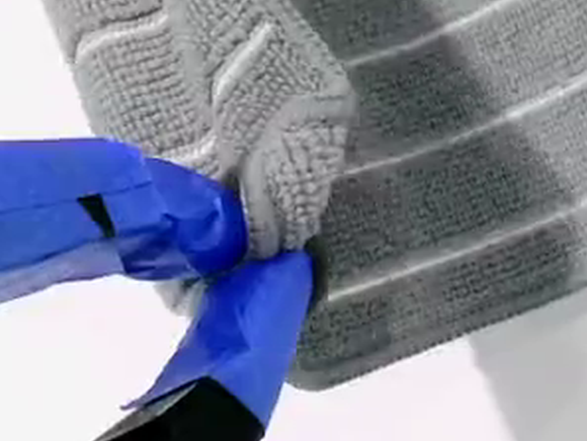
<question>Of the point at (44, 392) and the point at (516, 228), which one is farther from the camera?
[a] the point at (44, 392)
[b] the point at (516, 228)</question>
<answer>[a]</answer>
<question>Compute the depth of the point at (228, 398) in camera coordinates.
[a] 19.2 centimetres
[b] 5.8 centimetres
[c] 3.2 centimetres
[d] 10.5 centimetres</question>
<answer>[d]</answer>
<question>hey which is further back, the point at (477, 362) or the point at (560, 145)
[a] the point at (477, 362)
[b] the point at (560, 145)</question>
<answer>[a]</answer>
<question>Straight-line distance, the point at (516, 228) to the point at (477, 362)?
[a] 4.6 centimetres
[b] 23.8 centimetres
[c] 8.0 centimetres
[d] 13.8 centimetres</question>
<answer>[c]</answer>
